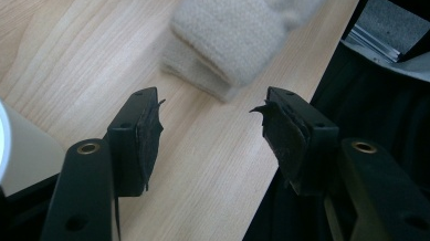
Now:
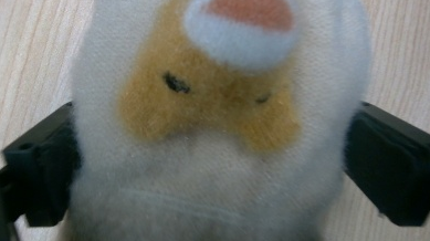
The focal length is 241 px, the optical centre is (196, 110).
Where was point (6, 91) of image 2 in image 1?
out of view
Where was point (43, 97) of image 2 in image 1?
out of view
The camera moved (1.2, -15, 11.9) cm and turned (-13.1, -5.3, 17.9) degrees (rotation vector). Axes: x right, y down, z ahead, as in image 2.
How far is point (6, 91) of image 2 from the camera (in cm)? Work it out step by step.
Same point in image 1: out of view, so can't triangulate
Depth by eye ≈ 9.9 cm
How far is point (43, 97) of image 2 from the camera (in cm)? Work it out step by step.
Same point in image 1: out of view, so can't triangulate
Depth by eye ≈ 9.9 cm
